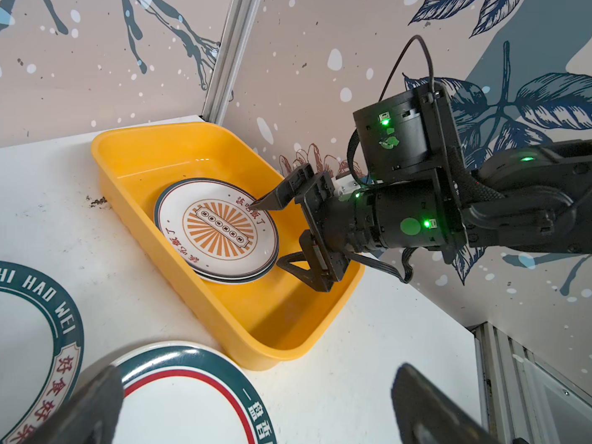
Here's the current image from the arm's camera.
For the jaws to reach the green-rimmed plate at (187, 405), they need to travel 0.061 m left, 0.171 m down and 0.096 m forward.
